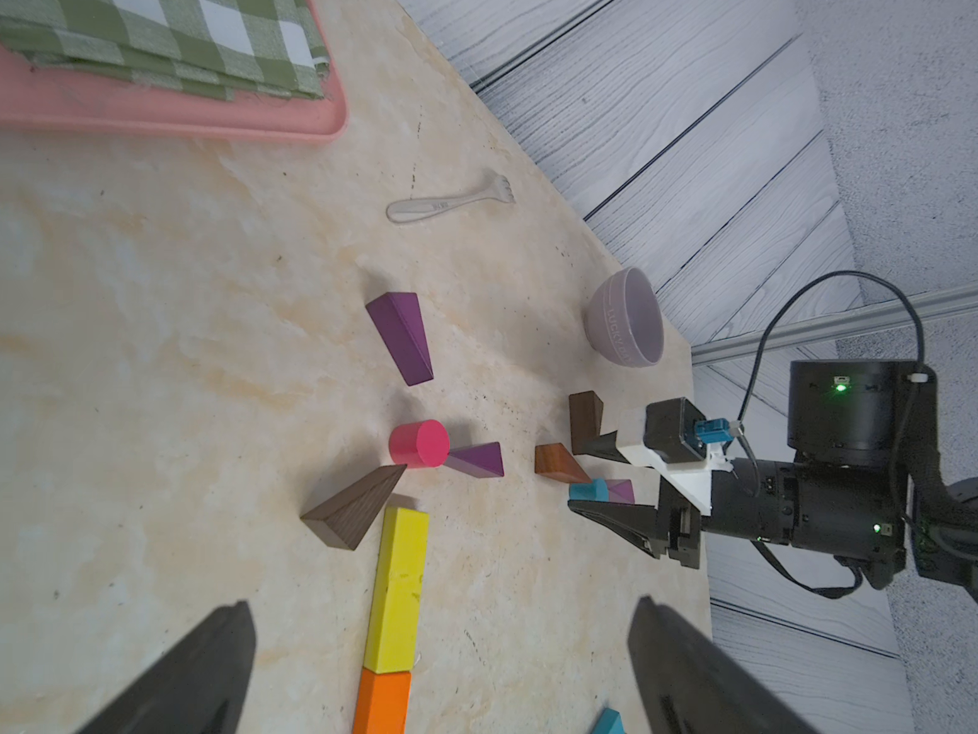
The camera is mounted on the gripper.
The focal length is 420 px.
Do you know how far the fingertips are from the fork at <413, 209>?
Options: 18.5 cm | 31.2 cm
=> 31.2 cm
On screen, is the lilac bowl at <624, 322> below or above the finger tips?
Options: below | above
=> above
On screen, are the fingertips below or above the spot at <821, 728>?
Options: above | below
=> above
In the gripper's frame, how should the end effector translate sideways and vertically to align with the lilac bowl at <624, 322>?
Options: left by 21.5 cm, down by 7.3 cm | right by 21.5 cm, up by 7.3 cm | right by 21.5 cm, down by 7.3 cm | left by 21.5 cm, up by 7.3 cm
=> right by 21.5 cm, down by 7.3 cm
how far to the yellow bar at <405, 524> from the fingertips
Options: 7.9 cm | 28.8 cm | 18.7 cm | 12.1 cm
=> 18.7 cm
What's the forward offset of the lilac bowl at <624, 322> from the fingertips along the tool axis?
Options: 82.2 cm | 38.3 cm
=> 38.3 cm
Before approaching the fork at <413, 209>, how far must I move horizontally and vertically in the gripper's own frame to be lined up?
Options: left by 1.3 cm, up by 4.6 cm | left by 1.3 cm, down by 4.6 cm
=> left by 1.3 cm, up by 4.6 cm
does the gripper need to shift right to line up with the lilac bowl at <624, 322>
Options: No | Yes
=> Yes
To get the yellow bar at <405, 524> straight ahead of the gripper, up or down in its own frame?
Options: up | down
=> down
